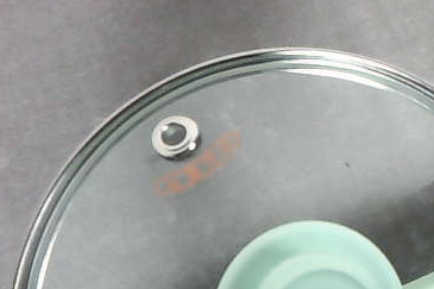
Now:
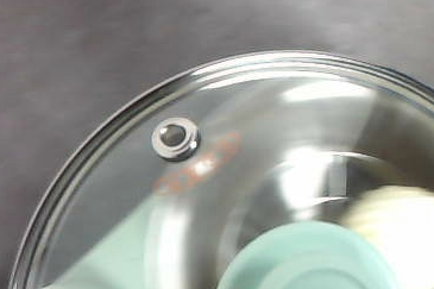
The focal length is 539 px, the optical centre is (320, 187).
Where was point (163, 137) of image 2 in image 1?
moved
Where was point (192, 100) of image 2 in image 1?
moved
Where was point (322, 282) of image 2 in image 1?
moved
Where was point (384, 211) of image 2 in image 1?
out of view
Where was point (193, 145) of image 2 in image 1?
moved
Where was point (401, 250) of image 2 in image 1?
out of view
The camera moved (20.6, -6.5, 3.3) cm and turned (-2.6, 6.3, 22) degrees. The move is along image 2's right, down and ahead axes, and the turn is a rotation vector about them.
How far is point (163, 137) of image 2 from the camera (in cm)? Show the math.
Same point in image 1: it moved, so can't triangulate
Estimated depth ≈ 15.5 cm
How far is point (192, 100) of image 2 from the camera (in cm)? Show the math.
Same point in image 1: it moved, so can't triangulate
Estimated depth ≈ 16.0 cm
